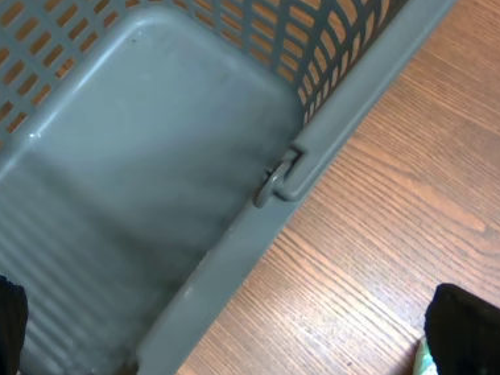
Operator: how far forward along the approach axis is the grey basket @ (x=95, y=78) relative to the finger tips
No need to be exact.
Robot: 0.37 metres
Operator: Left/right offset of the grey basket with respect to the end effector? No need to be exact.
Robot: 0.13 metres left
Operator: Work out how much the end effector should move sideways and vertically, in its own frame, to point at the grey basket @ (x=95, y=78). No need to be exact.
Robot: 0.13 metres left, then 0.06 metres down
